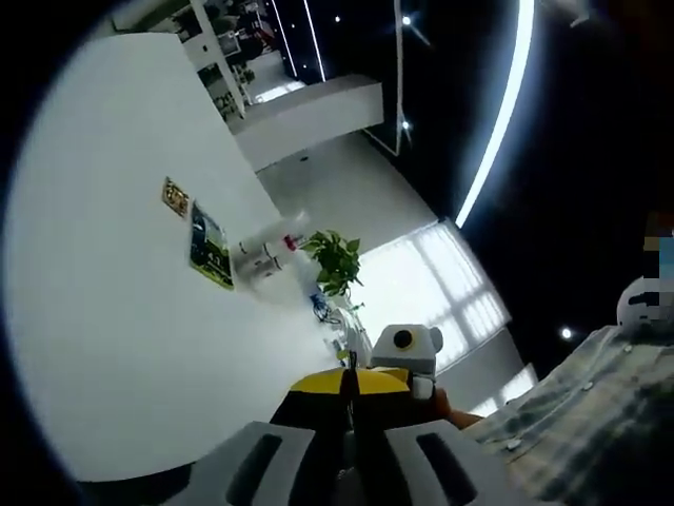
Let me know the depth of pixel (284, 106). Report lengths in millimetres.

That's 2135 mm.

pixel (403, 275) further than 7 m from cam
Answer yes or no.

No

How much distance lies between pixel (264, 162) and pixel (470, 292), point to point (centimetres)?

Approximately 326.8 cm.

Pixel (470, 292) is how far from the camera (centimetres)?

The camera is 257.5 cm from pixel (470, 292).

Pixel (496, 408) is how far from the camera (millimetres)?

Somewhere near 1945 mm.

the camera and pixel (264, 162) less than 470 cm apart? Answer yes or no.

Yes

